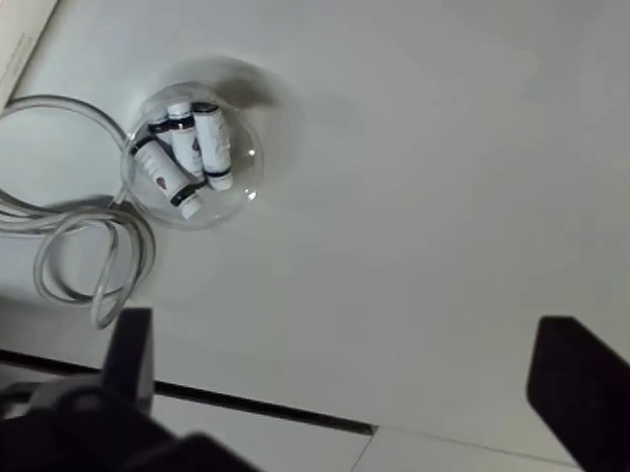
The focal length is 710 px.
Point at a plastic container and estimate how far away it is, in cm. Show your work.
Location: (221, 204)
Endpoints: (129, 136), (260, 180)
Size in the image = √((260 − 129)² + (180 − 136)²) = 138 px
True size ≈ 12.7 cm
Depth = focal length × true size ÷ size in the image = 710 × 12.7 ÷ 138 = 65.3 cm
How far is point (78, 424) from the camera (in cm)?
10.9
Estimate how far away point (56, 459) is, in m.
0.111
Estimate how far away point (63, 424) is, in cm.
11.0
